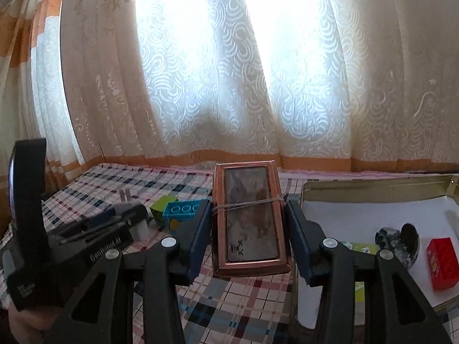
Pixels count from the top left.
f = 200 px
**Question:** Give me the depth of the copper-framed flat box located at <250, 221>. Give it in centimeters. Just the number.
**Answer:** 10.3

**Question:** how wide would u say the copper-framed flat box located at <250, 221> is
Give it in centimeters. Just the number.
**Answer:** 3.7

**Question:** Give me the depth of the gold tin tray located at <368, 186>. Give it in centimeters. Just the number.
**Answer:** 24.5

